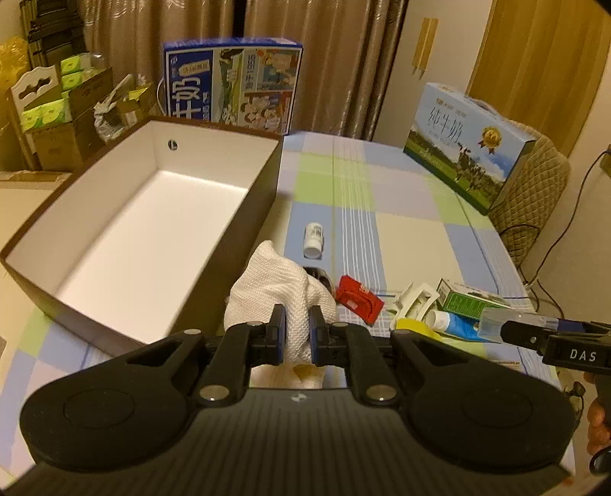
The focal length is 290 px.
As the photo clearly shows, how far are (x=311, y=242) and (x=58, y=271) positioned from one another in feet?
1.149

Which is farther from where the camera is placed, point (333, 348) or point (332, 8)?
point (332, 8)

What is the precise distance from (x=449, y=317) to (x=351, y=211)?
23.9 centimetres

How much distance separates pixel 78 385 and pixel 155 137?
0.472 metres

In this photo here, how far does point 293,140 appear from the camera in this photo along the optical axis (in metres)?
0.624

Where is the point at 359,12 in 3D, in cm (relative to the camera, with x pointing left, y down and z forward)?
(-28.6, -108.2, 99.9)

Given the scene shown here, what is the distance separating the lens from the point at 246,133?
0.396 meters

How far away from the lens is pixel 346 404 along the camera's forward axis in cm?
5.6

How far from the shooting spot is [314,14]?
41.22 inches

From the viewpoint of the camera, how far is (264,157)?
0.418m

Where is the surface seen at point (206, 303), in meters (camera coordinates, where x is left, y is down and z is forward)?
(0.081, 0.054, 0.237)

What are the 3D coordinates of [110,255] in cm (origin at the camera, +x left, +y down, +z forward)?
(26.5, 1.9, 33.7)

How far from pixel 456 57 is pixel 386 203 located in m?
0.548

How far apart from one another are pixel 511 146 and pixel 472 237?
0.670 feet

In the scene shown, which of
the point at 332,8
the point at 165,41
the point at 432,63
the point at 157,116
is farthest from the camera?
the point at 165,41

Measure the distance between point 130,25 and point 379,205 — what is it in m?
1.654

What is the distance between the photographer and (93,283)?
11.91 inches

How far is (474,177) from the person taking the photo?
1.718ft

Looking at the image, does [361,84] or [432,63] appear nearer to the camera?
[432,63]

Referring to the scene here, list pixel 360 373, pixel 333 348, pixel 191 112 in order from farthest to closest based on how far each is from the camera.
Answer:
pixel 191 112, pixel 333 348, pixel 360 373

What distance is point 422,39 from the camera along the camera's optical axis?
0.765m

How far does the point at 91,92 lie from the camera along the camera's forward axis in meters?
0.809

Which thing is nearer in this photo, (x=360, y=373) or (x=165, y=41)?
(x=360, y=373)
